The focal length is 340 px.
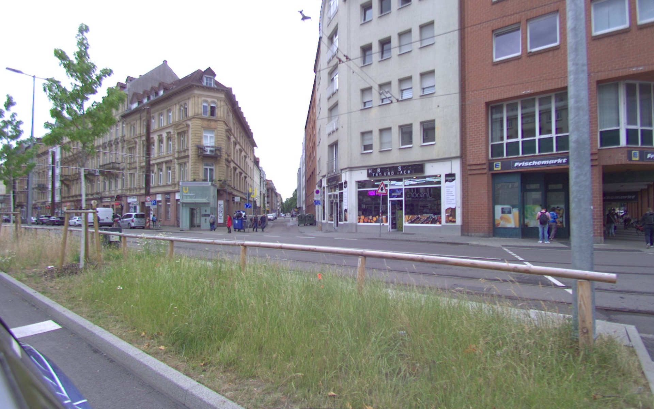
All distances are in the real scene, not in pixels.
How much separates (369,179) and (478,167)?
693cm

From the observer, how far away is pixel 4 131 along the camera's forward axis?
1359cm

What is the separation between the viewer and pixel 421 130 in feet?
69.2

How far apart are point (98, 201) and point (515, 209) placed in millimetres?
60422

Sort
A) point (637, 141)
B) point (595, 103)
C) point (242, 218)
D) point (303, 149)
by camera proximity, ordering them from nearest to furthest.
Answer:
point (595, 103)
point (637, 141)
point (242, 218)
point (303, 149)

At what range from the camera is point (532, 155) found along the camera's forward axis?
17.6 meters

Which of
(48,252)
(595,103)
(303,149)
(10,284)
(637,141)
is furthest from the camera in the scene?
(303,149)

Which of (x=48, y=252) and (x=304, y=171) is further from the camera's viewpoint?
(x=304, y=171)

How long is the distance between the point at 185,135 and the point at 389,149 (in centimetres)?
2674

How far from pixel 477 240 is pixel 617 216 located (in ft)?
32.7

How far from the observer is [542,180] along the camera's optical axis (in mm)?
18168

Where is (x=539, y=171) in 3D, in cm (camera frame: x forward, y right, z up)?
(1805, 1155, 162)

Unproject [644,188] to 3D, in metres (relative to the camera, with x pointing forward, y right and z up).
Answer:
(29.30, 27.80, 1.24)

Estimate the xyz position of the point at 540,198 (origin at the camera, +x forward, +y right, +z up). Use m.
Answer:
(18.29, 11.74, 0.24)

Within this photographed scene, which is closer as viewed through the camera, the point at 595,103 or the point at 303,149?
the point at 595,103

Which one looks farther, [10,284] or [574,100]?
[10,284]

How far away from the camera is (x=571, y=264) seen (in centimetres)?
974

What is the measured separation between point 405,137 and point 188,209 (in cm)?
2085

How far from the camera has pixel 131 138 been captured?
48.5 metres

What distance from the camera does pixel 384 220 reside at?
22532 millimetres

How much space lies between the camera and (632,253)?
13.1 meters

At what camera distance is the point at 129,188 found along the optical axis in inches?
1904

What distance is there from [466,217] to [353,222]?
757 centimetres
